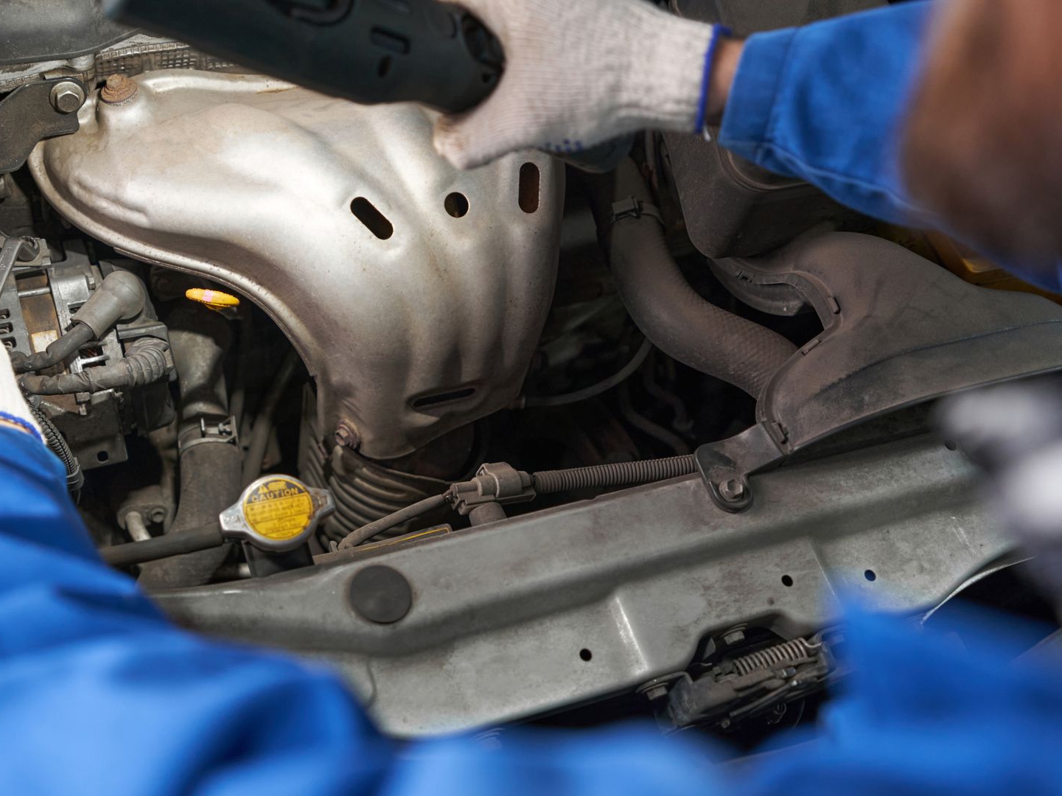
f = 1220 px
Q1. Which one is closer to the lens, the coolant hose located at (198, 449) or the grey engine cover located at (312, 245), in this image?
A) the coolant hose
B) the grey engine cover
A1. B)

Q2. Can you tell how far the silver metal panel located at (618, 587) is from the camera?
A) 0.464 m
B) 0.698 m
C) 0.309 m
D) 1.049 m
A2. B)

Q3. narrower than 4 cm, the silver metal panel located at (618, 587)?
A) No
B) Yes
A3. A)

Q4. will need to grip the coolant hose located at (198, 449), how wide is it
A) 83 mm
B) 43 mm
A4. B)

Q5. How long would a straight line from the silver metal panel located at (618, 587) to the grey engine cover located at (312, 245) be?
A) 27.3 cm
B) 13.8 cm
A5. A)

